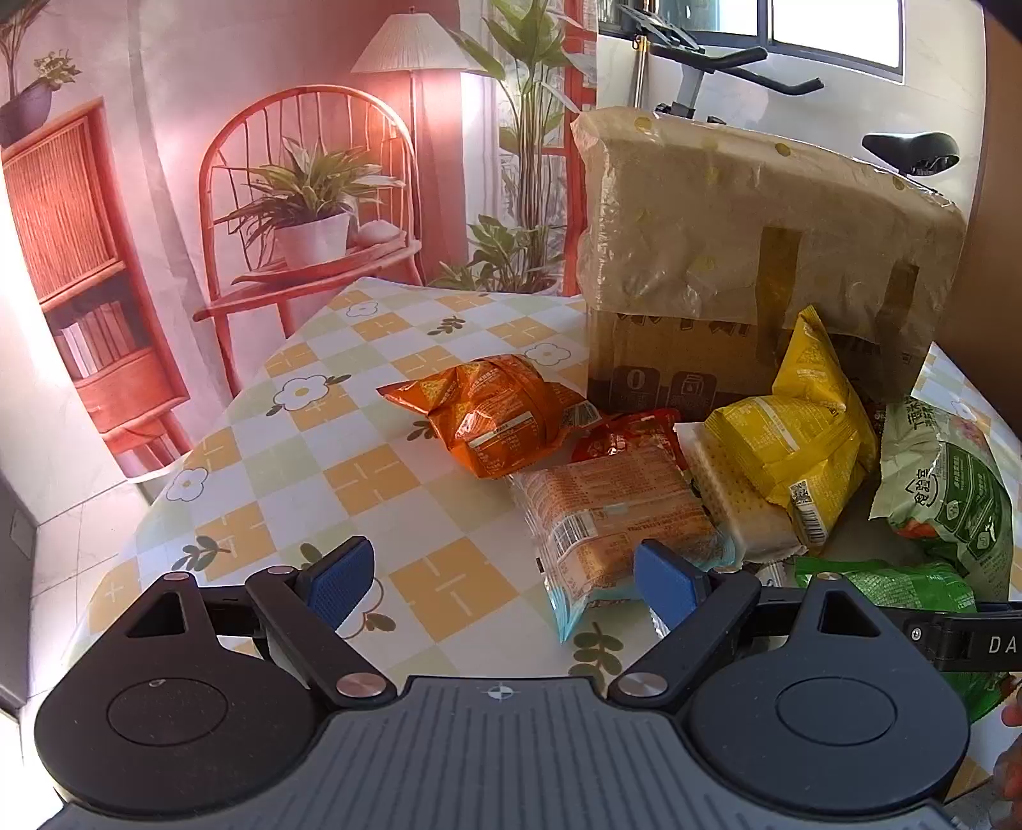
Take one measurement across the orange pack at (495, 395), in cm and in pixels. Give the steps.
Actual size ≈ 8.6 cm
Edges: (447, 451), (527, 360)
Size in the image = √((527 − 447)² + (451 − 360)²) = 121 px
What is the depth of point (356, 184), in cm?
74.3
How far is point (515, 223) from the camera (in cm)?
100.1
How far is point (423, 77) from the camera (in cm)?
69.0
